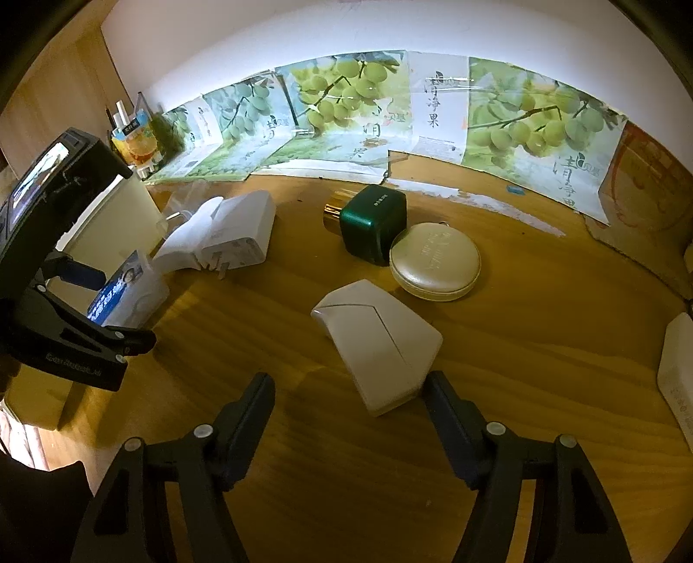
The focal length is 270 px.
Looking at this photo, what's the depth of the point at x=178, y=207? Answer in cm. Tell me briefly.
The z-distance from the camera to the point at x=178, y=207 is 21.2 centimetres.
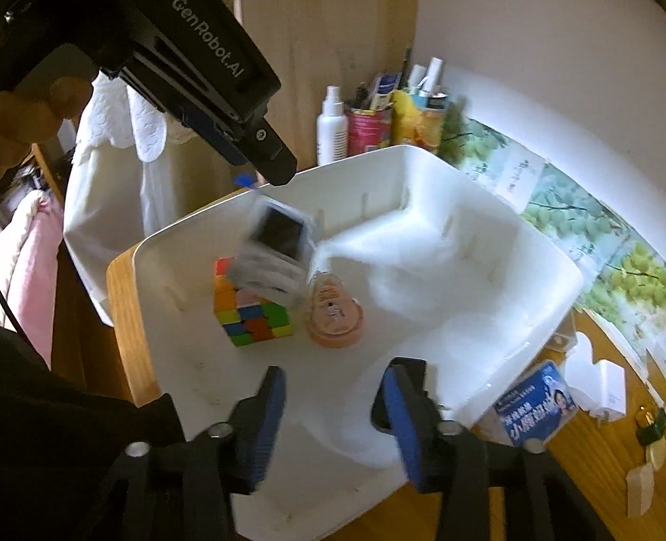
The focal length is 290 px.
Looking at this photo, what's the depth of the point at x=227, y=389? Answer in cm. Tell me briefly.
The z-distance from the camera to the point at x=227, y=389 is 21.0 centimetres.
